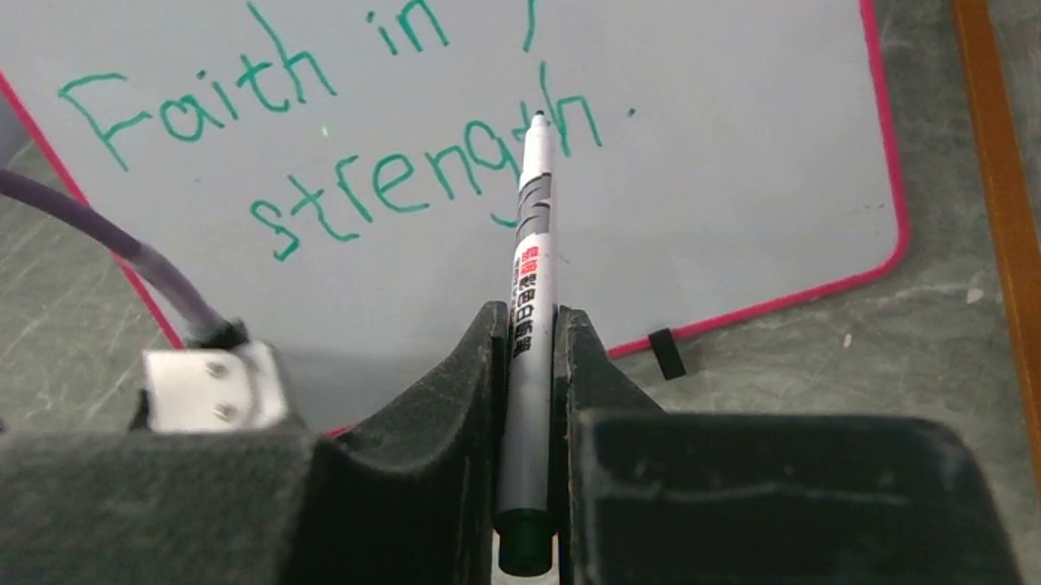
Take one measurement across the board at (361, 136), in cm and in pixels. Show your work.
True size ≈ 42.1 cm
Edges: (68, 184), (876, 52)
Size in the image = √((876 − 68)² + (184 − 52)²) = 819 px
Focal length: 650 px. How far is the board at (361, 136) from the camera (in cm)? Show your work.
Depth = focal length × true size ÷ size in the image = 650 × 42.1 ÷ 819 = 33.4 cm
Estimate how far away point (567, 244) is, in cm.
35.3
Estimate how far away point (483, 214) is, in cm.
34.7
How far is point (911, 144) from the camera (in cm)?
41.8
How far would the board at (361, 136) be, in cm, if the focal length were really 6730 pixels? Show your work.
Depth = focal length × true size ÷ size in the image = 6730 × 42.1 ÷ 819 = 345.9 cm
